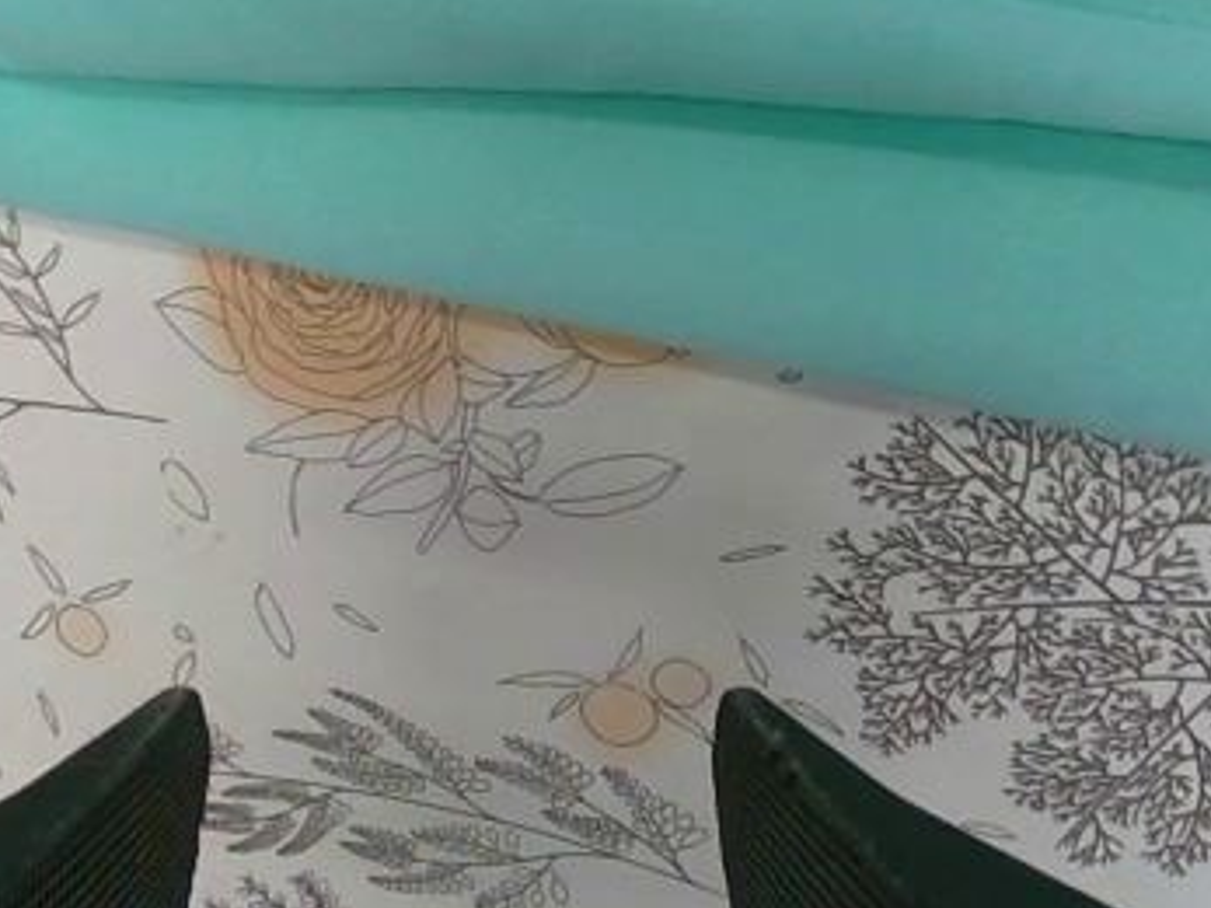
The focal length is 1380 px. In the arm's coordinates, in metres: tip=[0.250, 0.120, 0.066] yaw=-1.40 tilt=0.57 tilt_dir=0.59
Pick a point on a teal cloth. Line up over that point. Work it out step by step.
Teal cloth: at (1069, 57)
Where the gripper would land: (557, 545)
Error right in the image ≈ 0.057 m
Error up in the image ≈ 0.068 m
Image right, in the arm's axes = (cos(yaw), sin(yaw)) = (cos(-1.40), sin(-1.40)) = (0.170, -0.985)
Image up, in the arm's axes = (-sin(yaw), cos(yaw)) = (0.985, 0.170)
Move = error right * image right + error up * image up = 0.057 * (0.170, -0.985) + 0.068 * (0.985, 0.170) = (0.077, -0.045) m
New position = tip + move = (0.250, 0.120) + (0.077, -0.045) = (0.327, 0.075) m
Distance to move = sqrt(0.077^2 + (-0.045)^2) = 0.089 m
Lined up before the move (within 0.02 m)? 0.089 >= 0.02, so no
